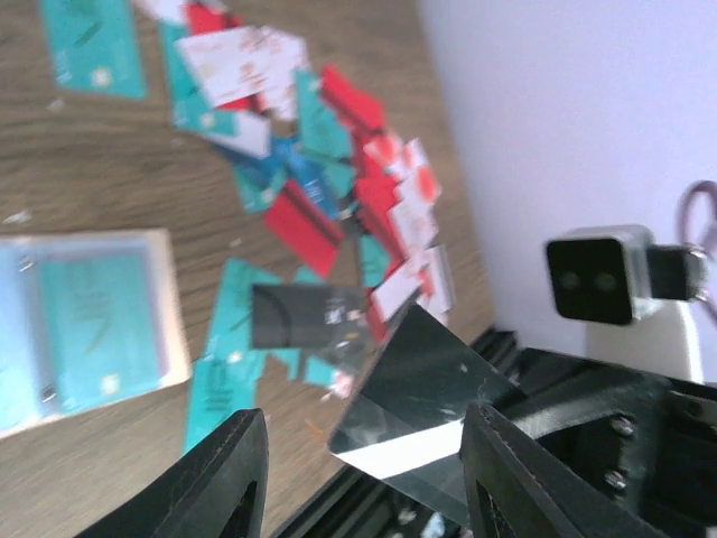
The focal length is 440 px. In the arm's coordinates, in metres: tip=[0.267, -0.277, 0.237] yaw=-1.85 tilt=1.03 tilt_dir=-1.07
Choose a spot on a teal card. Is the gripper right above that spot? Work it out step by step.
Teal card: at (93, 45)
Where the gripper would land: (57, 395)
Offset right in the image: about -0.003 m
Offset up in the image: about 0.222 m
Image right, in the arm's axes = (cos(yaw), sin(yaw)) = (cos(-1.85), sin(-1.85)) = (-0.276, -0.961)
Image up, in the arm's axes = (-sin(yaw), cos(yaw)) = (0.961, -0.276)
Move = offset right * image right + offset up * image up = -0.003 * (-0.276, -0.961) + 0.222 * (0.961, -0.276) = (0.214, -0.058) m
Goal = tip + move = (0.267, -0.277) + (0.214, -0.058) = (0.481, -0.335) m
Length of the move = sqrt(0.214^2 + (-0.058)^2) = 0.222 m
Lined up (within 0.02 m)? 0.222 >= 0.02, so no
